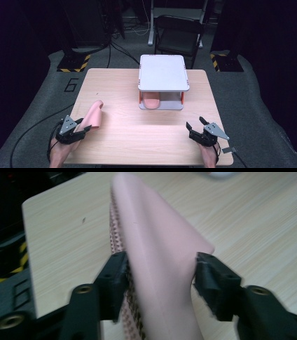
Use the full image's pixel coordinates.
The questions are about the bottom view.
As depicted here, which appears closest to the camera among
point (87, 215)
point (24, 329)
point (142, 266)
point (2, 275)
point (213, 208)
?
point (24, 329)

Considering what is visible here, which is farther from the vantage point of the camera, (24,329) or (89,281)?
(89,281)

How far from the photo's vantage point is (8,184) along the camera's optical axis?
119.0 cm

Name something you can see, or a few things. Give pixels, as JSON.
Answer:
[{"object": "slipper", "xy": [158, 242]}]

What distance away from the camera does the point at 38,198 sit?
0.395m

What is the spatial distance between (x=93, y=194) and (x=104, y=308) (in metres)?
0.346

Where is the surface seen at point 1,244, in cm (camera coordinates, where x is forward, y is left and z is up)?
(135.3, 131.4, 10.4)

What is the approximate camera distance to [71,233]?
28.3 centimetres

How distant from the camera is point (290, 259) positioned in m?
0.180

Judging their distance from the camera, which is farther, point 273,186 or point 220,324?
point 273,186

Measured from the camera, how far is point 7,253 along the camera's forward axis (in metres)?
1.271

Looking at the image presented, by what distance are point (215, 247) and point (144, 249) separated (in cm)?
14.5

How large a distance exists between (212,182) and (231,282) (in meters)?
0.296

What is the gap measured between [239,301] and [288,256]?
17.0cm

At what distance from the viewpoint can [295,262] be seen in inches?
6.96

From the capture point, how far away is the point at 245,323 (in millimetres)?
66

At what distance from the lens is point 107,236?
0.854ft

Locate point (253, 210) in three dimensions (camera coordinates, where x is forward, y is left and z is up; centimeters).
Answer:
(23.8, -16.5, 7.2)
